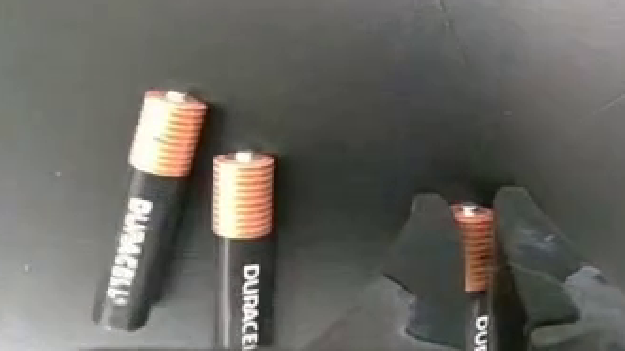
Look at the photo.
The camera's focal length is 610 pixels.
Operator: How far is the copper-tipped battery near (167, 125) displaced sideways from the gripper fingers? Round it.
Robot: 5 cm left
